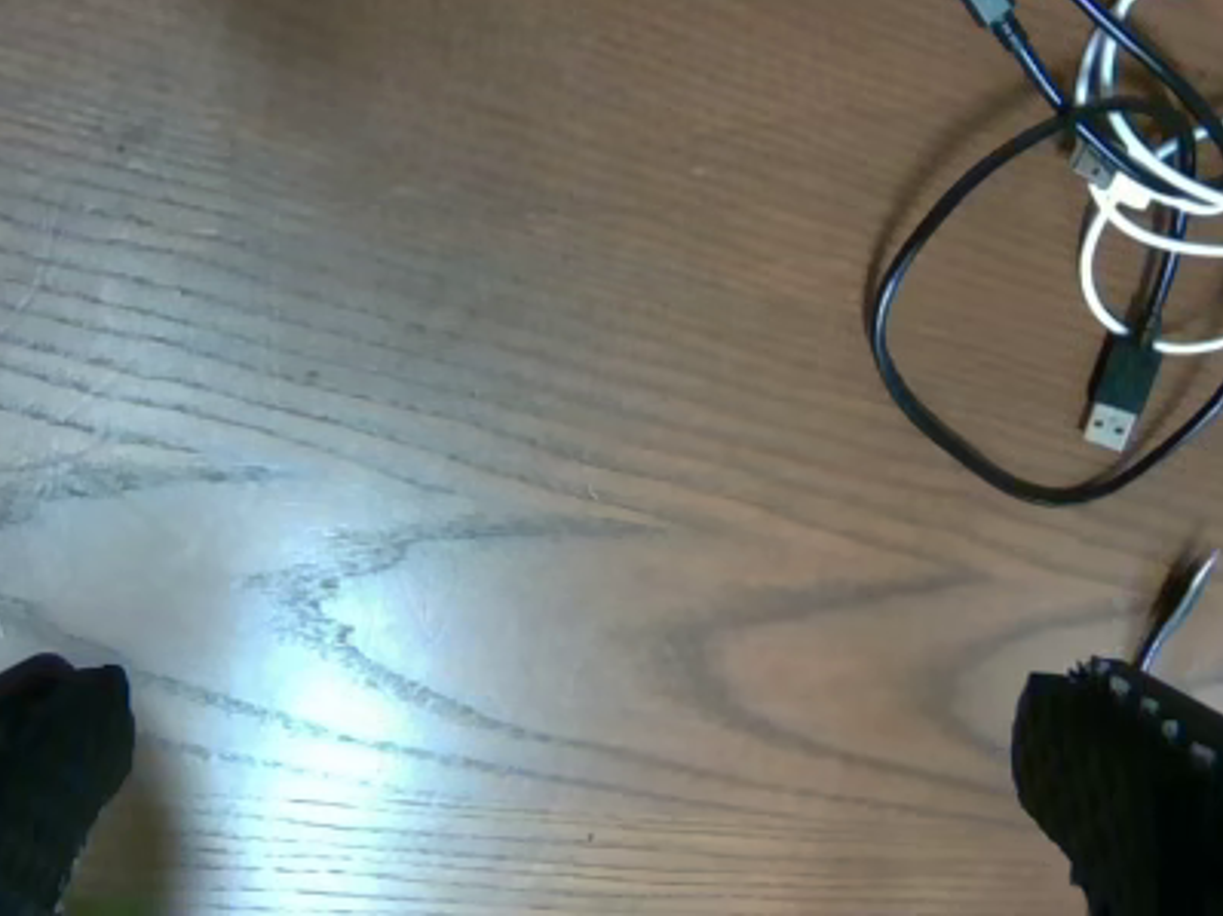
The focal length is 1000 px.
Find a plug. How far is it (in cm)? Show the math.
Pixel: (1129, 363)
Edge pixels: (1104, 444), (1137, 333)
Apparent size = √((1137 - 1104)² + (444 - 333)²) = 116 px
Physical size ≈ 3.6 cm
Distance = focal length · physical size / apparent size = 1000 · 3.6 / 116 = 31.0 cm
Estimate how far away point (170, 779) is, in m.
0.27
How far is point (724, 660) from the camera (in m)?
0.30
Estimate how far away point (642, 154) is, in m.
0.25
